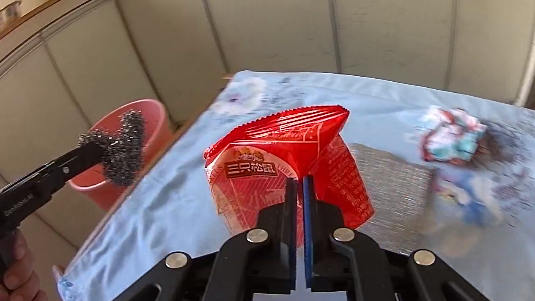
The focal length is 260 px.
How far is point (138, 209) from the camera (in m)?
0.252
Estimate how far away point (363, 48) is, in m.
0.795
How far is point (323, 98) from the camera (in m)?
0.338
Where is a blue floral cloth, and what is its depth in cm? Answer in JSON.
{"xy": [497, 222], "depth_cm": 16.8}
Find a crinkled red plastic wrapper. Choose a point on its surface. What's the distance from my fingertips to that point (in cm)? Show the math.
Where the fingertips would meet: pixel (299, 188), depth ≈ 12.9 cm
Crinkled red plastic wrapper: pixel (248, 167), depth ≈ 12.2 cm
Ahead = object depth − fingertip depth = 12.2 − 12.9 = -0.7 cm
Right of the fingertips ≈ -2.4 cm
Down from the fingertips ≈ -1.2 cm
Distance = √(ahead² + right² + down²) = √((-0.7)² + (-2.4)² + (-1.2)²) = 2.8 cm
